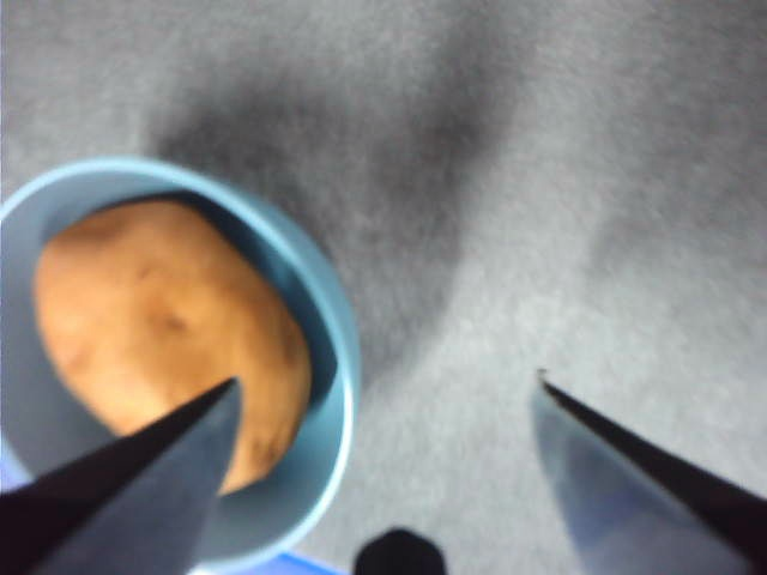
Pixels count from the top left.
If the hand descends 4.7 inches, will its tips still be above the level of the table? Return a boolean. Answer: false
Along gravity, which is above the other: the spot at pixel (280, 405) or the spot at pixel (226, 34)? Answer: the spot at pixel (280, 405)
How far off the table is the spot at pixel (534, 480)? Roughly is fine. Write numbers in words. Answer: zero inches
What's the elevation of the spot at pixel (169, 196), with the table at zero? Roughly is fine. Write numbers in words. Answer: one inch
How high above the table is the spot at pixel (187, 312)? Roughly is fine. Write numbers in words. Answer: two inches
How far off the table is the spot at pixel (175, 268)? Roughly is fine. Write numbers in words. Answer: two inches
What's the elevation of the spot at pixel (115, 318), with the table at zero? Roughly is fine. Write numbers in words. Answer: two inches
